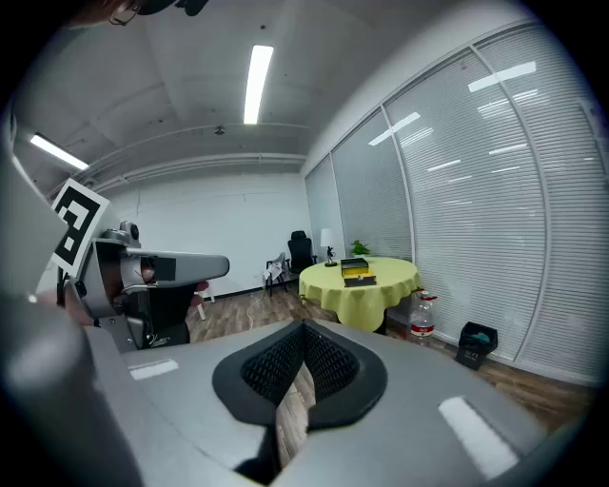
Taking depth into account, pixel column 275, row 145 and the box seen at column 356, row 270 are 3.3 meters apart.
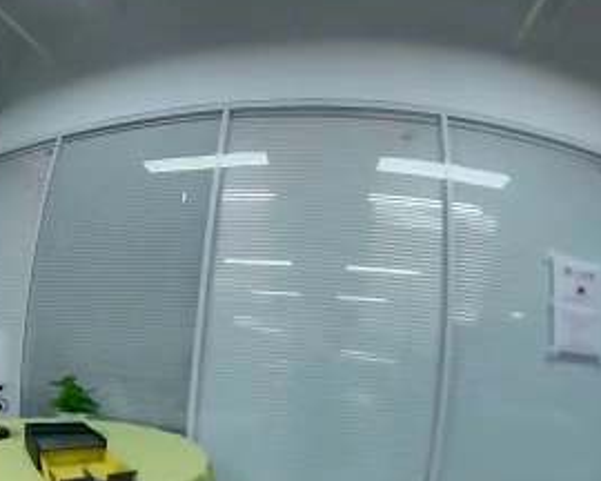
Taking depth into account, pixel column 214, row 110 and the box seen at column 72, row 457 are 1.8 meters apart.
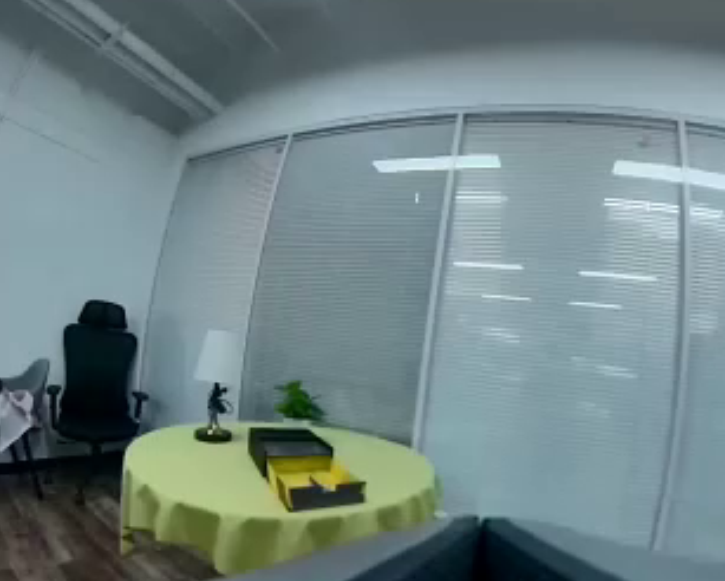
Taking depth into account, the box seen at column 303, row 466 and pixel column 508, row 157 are 1.6 meters apart.
